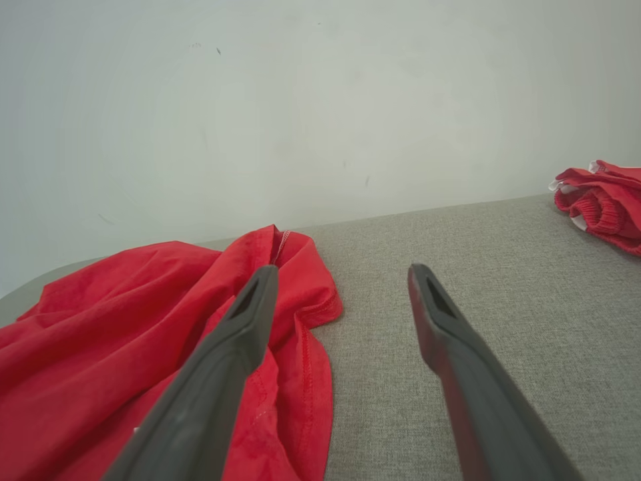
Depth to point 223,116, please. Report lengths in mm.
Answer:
About 538 mm
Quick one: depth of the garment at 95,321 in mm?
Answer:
About 236 mm
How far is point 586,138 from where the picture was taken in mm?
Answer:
About 423 mm
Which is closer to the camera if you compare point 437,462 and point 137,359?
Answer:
Point 437,462
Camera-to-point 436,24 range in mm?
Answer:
About 407 mm
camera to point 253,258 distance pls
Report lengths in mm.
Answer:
About 293 mm
